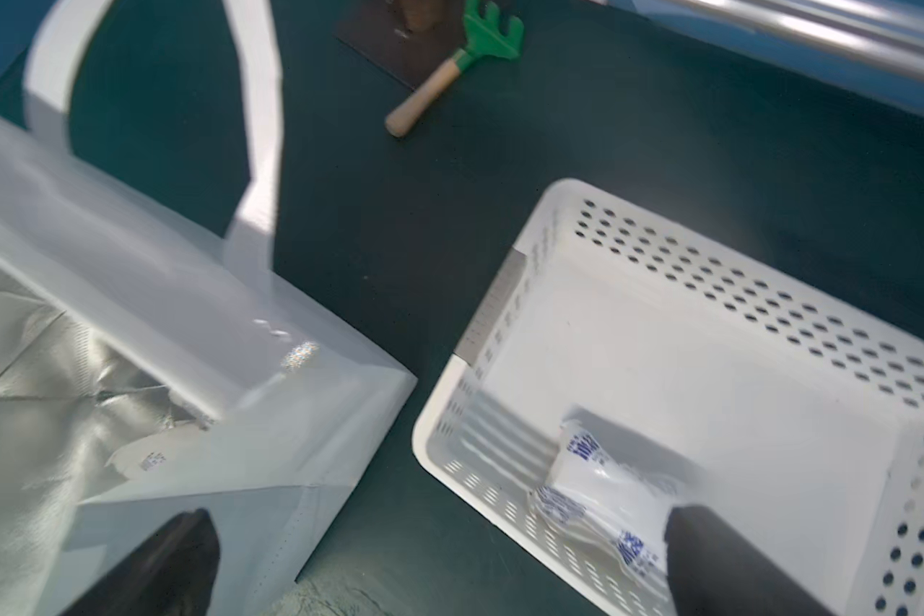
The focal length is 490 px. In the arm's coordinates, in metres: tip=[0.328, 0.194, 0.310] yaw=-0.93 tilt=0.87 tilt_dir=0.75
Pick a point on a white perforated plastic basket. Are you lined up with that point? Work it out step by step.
White perforated plastic basket: pixel (789, 323)
Where the gripper would land if lowered vertically: (484, 515)
Offset right in the image: about 0.219 m
Offset up in the image: about 0.117 m
Image right, in the arm's axes = (cos(yaw), sin(yaw)) = (cos(-0.93), sin(-0.93)) = (0.598, -0.802)
Image up, in the arm's axes = (-sin(yaw), cos(yaw)) = (0.802, 0.598)
Move = offset right * image right + offset up * image up = 0.219 * (0.598, -0.802) + 0.117 * (0.802, 0.598) = (0.225, -0.106) m
Goal = tip + move = (0.328, 0.194) + (0.225, -0.106) = (0.553, 0.088) m
Distance to move = sqrt(0.225^2 + (-0.106)^2) = 0.249 m
Lined up (within 0.02 m)? 0.249 >= 0.02, so no
